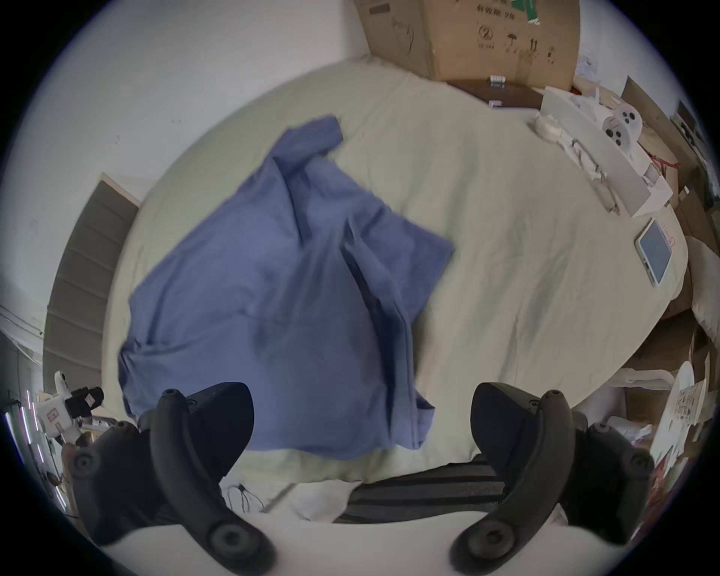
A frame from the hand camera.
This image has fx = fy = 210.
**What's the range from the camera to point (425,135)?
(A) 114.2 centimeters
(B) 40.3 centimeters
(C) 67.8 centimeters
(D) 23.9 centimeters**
D

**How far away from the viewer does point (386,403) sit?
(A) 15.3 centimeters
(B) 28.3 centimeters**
A

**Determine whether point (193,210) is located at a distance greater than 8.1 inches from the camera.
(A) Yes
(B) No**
A

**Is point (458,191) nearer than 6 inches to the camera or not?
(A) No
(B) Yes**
A

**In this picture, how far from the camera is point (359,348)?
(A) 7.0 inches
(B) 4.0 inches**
A

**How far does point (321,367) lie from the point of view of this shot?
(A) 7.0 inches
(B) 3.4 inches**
A

